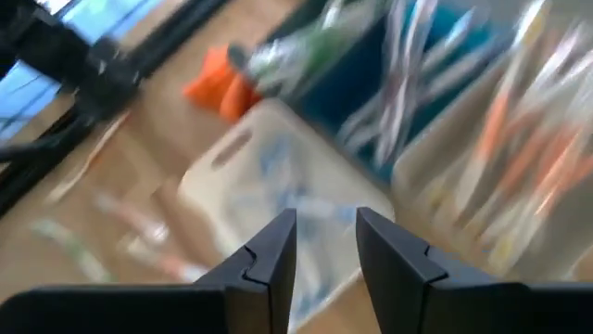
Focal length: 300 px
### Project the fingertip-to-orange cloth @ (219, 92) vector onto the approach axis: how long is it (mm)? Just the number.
360

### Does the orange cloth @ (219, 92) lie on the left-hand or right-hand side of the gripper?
left

